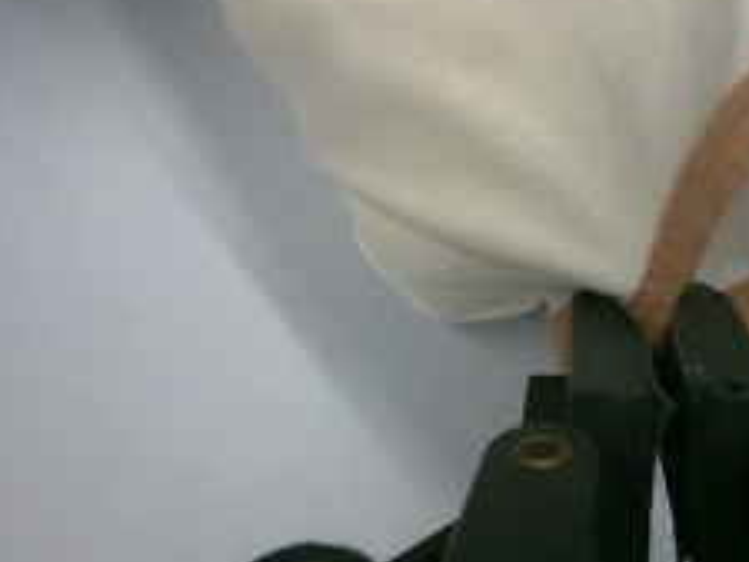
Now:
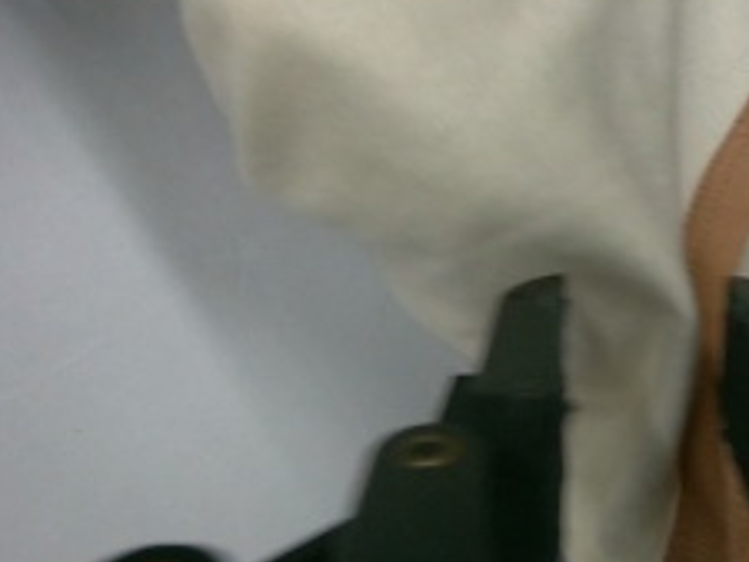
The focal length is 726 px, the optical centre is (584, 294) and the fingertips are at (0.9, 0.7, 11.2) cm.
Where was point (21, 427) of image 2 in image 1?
[96, 411]
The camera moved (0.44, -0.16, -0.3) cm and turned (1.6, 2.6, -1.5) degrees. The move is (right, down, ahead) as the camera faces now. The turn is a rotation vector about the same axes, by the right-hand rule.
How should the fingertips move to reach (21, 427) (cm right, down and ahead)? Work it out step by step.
Same point in image 1: (96, 411)
Lens distortion: small, but there's too little parallax to triangulate reliably
Estimated depth ≈ 13.0 cm
Right of the camera = (x - centre x) * depth / focal length = (21 - 584) * 13.0 / 726 = -10.1 cm
Down from the camera = (y - centre y) * depth / focal length = (427 - 294) * 13.0 / 726 = 2.4 cm
Offset = (right, down, depth) - fingertips = (-10.1, 2.4, 13.0) - (0.9, 0.7, 11.2) = (-11.0, 1.7, 1.8) cm
Is that point where the fingertips would close? no
